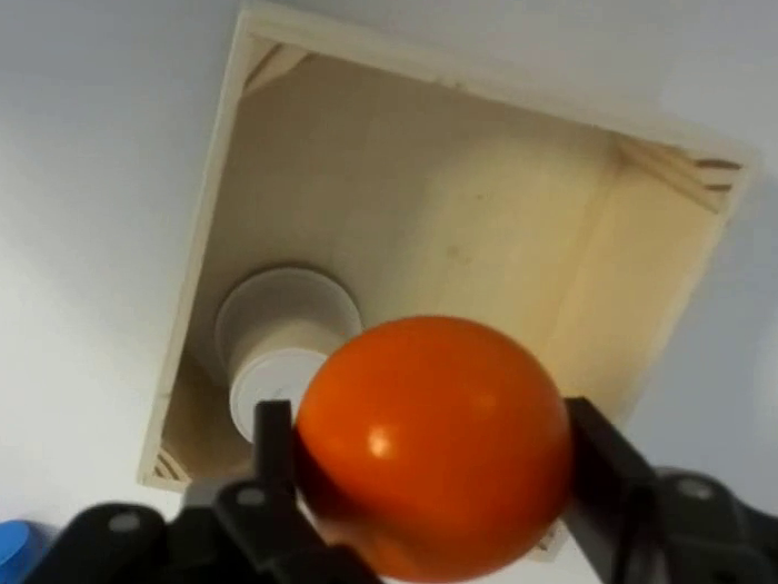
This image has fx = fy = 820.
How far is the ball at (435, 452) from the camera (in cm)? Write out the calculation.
Real size ~ 4.7 cm
Edge pixels: (422, 316), (448, 583)
Size in pixels = sqrt((448 - 422)**2 + (583 - 316)**2) = 268 px
Distance = focal length * real size / size in pixels = 820 * 4.7 / 268 = 14.4 cm
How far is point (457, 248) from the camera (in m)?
0.26
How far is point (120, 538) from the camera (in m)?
0.11
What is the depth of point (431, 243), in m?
0.26
